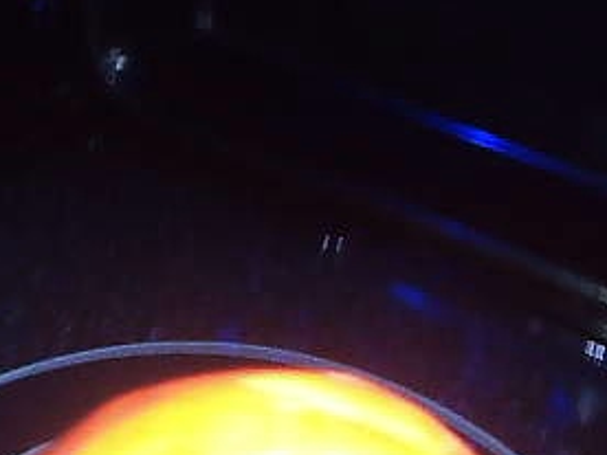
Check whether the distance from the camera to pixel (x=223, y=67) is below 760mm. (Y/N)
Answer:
Y.
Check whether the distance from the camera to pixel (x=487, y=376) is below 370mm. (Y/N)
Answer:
Y.
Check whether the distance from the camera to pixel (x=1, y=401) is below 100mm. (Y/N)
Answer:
N.
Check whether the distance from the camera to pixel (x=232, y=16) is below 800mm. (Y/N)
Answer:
Y.
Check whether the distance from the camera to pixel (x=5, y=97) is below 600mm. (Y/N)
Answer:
Y.
